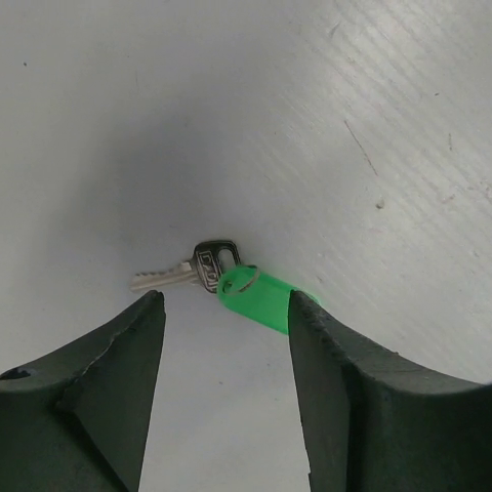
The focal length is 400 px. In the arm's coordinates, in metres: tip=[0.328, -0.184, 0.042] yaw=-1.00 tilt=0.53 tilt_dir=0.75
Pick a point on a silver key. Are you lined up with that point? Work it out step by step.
Silver key: pixel (203, 271)
Spot straight below the gripper: (234, 273)
Offset right in the picture: about -0.012 m
Offset up in the picture: about 0.001 m
Picture right, in the arm's axes = (cos(yaw), sin(yaw)) = (cos(-1.00), sin(-1.00)) = (0.540, -0.841)
Picture up, in the arm's axes = (-sin(yaw), cos(yaw)) = (0.841, 0.540)
Move = offset right * picture right + offset up * picture up = -0.012 * (0.540, -0.841) + 0.001 * (0.841, 0.540) = (-0.006, 0.011) m
Goal = tip + move = (0.328, -0.184) + (-0.006, 0.011) = (0.322, -0.173) m
Distance to move = sqrt((-0.006)^2 + 0.011^2) = 0.013 m
Lined up (within 0.02 m)? 0.013 < 0.02, so yes
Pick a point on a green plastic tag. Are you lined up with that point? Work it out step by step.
Green plastic tag: pixel (249, 291)
Spot straight below the gripper: (234, 273)
Offset right in the picture: about 0.007 m
Offset up in the picture: about -0.008 m
Picture right, in the arm's axes = (cos(yaw), sin(yaw)) = (cos(-1.00), sin(-1.00)) = (0.540, -0.841)
Picture up, in the arm's axes = (-sin(yaw), cos(yaw)) = (0.841, 0.540)
Move = offset right * picture right + offset up * picture up = 0.007 * (0.540, -0.841) + (-0.008) * (0.841, 0.540) = (-0.003, -0.010) m
Goal = tip + move = (0.328, -0.184) + (-0.003, -0.010) = (0.325, -0.194) m
Distance to move = sqrt((-0.003)^2 + (-0.010)^2) = 0.010 m
Lined up (within 0.02 m)? 0.010 < 0.02, so yes
